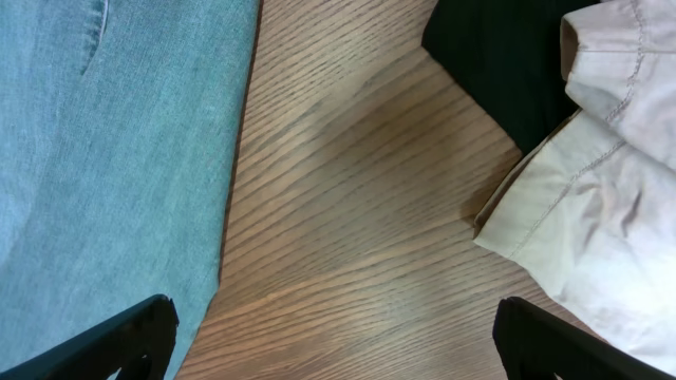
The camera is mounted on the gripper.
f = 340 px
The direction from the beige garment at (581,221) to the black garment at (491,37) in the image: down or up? up
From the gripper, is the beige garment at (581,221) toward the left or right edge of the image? right
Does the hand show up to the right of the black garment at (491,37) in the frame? No
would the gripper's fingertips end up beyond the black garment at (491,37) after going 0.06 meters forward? No
